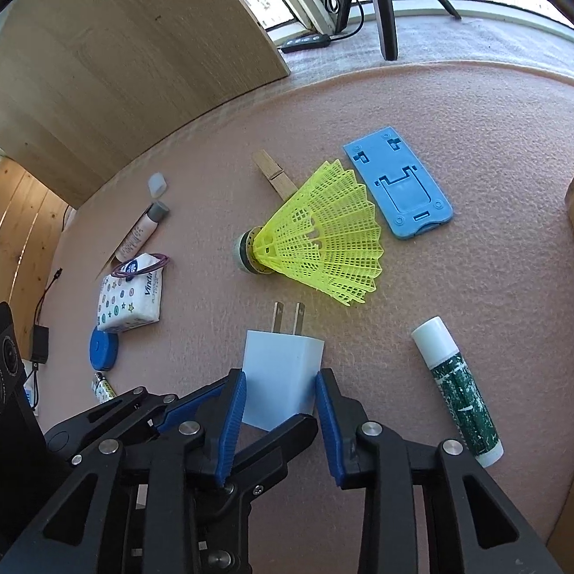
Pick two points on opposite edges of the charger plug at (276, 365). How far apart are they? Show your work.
Actual size ≈ 3.6 cm
Opposite edges: (243, 361), (318, 371)
Size in the image = √((318 − 243)² + (371 − 361)²) = 76 px
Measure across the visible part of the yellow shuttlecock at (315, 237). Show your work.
Actual size ≈ 5.3 cm
Opposite edges: (284, 203), (364, 293)
Size in the image = √((364 − 284)² + (293 − 203)²) = 120 px
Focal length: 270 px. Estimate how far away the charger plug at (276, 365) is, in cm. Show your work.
Distance = focal length × actual size / size in the image = 270 × 3.6 / 76 = 12.8 cm
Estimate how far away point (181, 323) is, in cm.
18.8
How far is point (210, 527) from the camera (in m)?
0.061
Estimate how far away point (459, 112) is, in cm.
11.9
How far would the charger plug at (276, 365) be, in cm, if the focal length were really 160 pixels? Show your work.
Distance = focal length × actual size / size in the image = 160 × 3.6 / 76 = 7.6 cm
